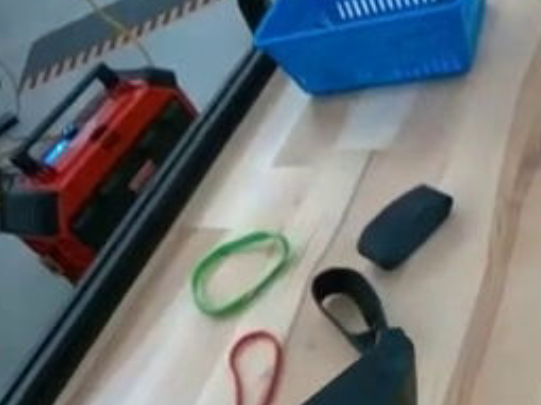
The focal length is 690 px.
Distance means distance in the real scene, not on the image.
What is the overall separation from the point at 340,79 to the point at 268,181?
89 mm

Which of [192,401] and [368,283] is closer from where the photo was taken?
[368,283]

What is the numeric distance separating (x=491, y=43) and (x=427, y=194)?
157 mm

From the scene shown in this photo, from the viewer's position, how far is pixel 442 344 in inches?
12.20

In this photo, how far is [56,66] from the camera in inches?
129.79

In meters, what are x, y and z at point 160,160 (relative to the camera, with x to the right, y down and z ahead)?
(-0.260, -0.103, 1.822)

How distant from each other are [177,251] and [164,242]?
0.052 feet

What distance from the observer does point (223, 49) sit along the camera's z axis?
2.689 metres

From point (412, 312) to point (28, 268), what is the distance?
6.768ft

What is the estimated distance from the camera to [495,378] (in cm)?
28.3

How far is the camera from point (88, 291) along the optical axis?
0.444 meters

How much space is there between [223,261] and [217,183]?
7.9cm

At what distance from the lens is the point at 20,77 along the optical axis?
339.8 cm

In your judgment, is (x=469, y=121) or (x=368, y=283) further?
(x=469, y=121)

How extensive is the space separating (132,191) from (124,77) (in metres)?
0.301

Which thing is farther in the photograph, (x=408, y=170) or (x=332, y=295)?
(x=408, y=170)

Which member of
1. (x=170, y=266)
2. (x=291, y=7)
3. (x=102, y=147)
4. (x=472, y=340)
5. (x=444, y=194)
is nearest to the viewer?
(x=472, y=340)

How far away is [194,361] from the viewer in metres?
0.383

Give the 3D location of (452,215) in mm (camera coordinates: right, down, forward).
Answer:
(98, 7, 363)

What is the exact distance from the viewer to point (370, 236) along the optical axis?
1.168 feet

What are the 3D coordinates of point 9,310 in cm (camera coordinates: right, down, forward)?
(-71.3, 31.0, 213.6)

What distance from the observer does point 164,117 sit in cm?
182.9

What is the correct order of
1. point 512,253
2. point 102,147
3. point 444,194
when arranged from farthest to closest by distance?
point 102,147, point 444,194, point 512,253
